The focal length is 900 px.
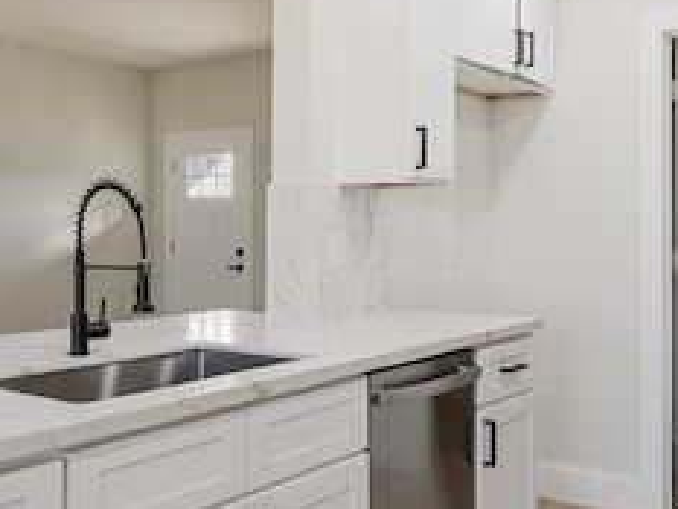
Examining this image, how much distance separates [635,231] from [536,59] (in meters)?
0.82

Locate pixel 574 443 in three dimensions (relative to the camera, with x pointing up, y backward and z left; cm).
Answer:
(-82, -398, -101)

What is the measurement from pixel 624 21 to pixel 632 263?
1013 millimetres

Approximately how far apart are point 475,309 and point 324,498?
220 cm

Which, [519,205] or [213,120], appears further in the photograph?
[213,120]

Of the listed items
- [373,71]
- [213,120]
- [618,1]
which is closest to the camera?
[373,71]

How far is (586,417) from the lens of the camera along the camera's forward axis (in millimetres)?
3948

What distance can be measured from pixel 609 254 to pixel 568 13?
1063 millimetres

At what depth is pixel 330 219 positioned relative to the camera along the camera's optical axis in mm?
3132

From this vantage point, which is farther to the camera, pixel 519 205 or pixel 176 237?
pixel 176 237

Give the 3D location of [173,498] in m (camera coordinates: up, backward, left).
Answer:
(-0.44, -1.61, 0.30)

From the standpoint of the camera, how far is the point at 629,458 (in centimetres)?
386

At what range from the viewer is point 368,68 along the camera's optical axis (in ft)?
10.2

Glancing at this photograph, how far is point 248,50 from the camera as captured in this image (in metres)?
6.96

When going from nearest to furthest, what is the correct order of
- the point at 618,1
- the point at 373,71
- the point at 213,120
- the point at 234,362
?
the point at 234,362 < the point at 373,71 < the point at 618,1 < the point at 213,120

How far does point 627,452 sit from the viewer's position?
3863 mm

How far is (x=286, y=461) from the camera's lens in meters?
1.91

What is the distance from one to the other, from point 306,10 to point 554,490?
233cm

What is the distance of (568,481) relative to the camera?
157 inches

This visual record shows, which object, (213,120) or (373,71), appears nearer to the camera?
(373,71)

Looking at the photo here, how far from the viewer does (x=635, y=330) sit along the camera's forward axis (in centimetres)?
382

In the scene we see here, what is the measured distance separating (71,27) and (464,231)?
3491 mm

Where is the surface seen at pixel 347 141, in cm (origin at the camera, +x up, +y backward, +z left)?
(40, -314, -2)
